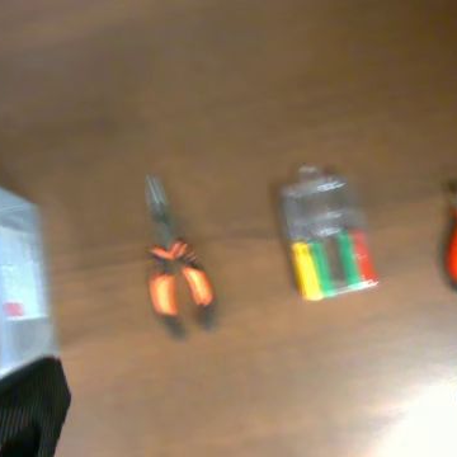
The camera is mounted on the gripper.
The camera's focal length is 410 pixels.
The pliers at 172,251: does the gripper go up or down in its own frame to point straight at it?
Shift down.
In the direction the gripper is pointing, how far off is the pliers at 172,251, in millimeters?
Close to 299 mm.
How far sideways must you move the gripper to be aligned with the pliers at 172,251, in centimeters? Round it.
Approximately 9 cm to the left.
